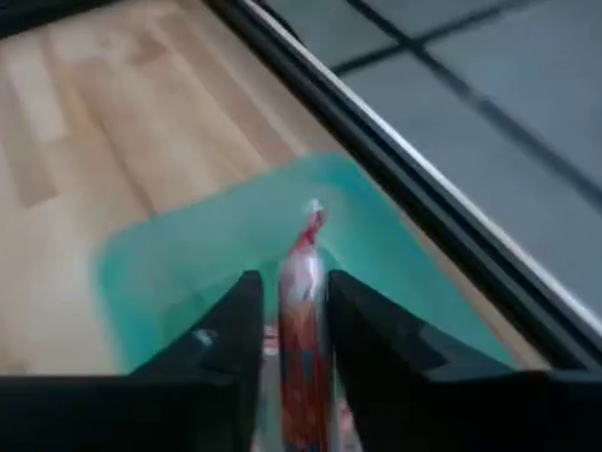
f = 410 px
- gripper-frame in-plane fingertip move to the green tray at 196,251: Left 0.05 metres / down 0.03 metres.
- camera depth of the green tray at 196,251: 0.21 metres.
